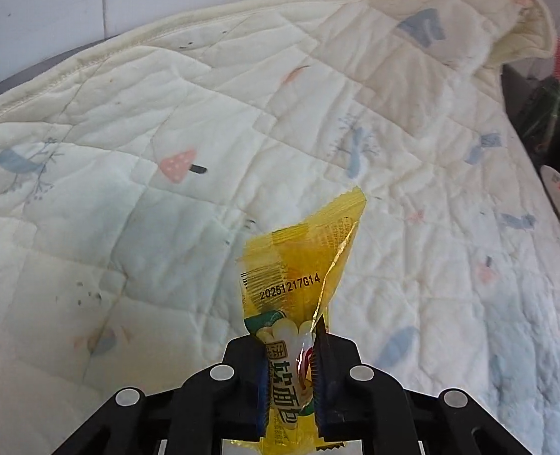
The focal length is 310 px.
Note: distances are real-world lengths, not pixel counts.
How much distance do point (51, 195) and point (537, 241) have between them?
49.8 centimetres

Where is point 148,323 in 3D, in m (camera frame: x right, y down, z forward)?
(-0.081, 0.058, 0.170)

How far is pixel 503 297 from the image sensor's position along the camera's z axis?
23.5 cm

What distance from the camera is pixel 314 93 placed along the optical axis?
24.2 centimetres

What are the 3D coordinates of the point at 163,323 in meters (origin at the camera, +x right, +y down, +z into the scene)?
(-0.072, 0.058, 0.173)

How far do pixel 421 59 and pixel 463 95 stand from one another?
11.9 centimetres

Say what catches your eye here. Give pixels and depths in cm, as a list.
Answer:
- cream quilted blanket [190,113]: 20.2 cm
- yellow snack wrapper [300,282]: 9.9 cm

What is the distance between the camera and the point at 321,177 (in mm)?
255

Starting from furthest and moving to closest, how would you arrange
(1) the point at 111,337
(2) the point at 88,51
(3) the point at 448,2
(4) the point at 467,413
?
(3) the point at 448,2, (1) the point at 111,337, (2) the point at 88,51, (4) the point at 467,413

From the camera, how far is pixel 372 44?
0.781 feet

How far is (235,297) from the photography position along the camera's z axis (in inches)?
7.55

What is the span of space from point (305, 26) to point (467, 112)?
0.241m

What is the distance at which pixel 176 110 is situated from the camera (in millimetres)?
195

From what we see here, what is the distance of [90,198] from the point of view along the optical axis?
17.8cm

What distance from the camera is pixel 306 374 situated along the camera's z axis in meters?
0.087

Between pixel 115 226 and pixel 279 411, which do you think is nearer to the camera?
pixel 279 411

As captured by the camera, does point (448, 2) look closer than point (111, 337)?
No

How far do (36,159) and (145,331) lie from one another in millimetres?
128
